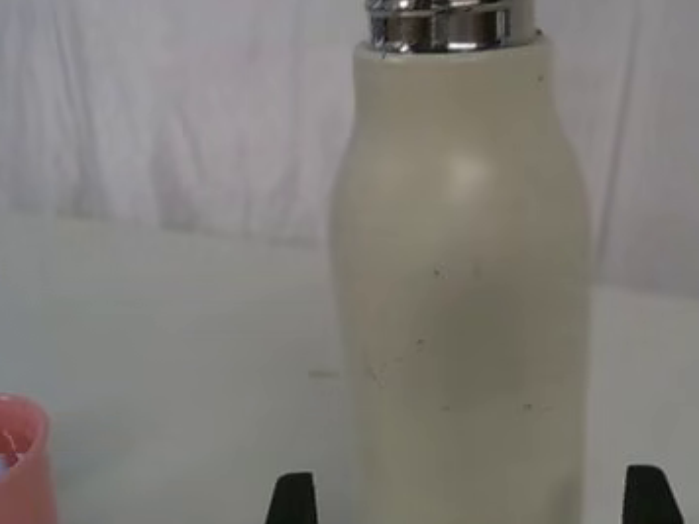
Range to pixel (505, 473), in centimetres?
18.8 centimetres
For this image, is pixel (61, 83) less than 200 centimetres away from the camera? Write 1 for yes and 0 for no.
1
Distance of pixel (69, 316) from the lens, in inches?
22.0 inches
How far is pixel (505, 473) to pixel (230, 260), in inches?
18.3 inches
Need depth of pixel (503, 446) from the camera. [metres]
0.185 metres
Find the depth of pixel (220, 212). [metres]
0.754 metres
